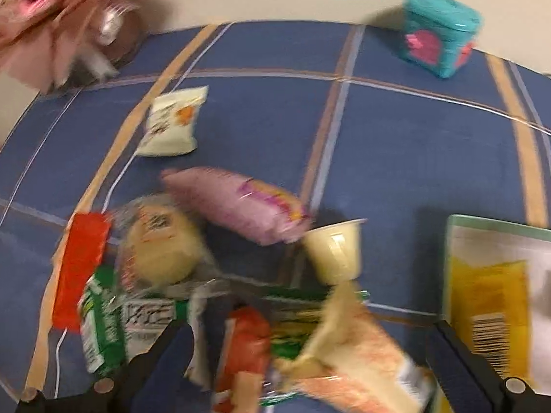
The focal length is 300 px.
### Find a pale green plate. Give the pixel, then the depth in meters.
not found

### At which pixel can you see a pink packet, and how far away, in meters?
(235, 208), 0.18 meters

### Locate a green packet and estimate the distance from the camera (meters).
(114, 325), 0.17 meters

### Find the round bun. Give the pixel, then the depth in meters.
(160, 247), 0.17 meters

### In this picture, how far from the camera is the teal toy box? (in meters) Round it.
0.24

